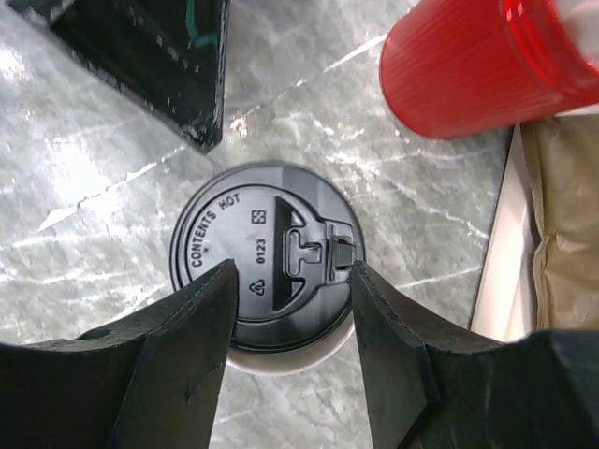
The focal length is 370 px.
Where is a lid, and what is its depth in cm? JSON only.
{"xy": [273, 217], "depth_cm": 14.8}
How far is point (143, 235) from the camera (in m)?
0.26
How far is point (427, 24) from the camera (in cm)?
21.9
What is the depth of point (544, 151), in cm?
26.6
